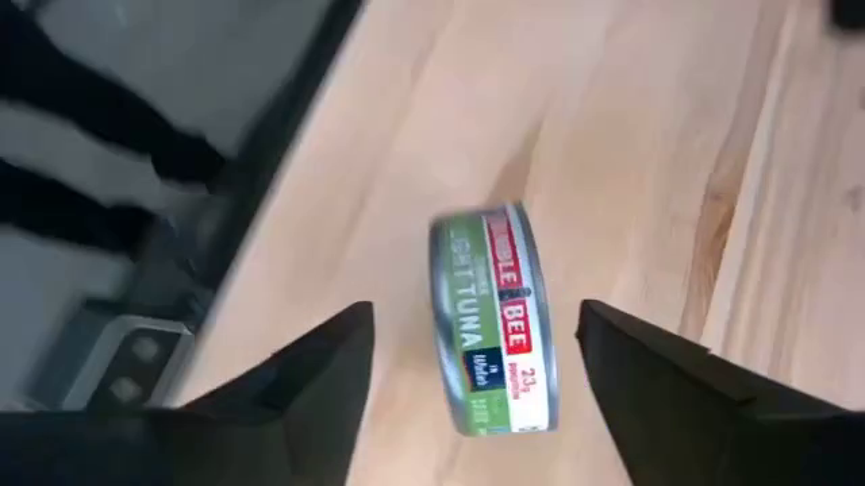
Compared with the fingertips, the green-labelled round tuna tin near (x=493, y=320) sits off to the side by 0.5 cm to the right.
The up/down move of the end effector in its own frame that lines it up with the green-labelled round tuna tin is 1.0 cm down.
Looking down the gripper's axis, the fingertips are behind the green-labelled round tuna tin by 1.7 cm.
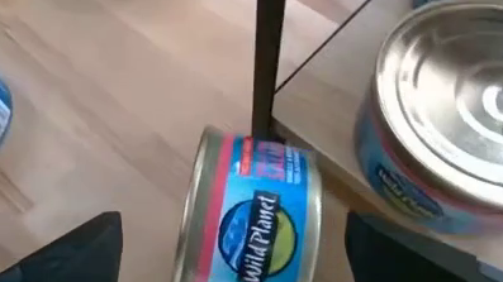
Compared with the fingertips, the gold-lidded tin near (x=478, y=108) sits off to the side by 8.4 cm to the right.
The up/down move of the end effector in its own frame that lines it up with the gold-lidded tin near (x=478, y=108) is 2.3 cm up.
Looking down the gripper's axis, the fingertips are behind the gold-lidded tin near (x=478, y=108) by 3.9 cm.
